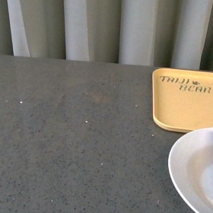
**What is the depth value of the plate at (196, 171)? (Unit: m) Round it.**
around 0.43 m

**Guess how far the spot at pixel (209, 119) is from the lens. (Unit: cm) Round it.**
around 55 cm

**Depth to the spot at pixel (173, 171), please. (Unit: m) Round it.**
around 0.40 m

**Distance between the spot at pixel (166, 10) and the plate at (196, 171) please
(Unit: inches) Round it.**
around 16 in

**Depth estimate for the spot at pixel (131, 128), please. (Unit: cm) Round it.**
around 52 cm

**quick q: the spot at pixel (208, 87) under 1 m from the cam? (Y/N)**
Y

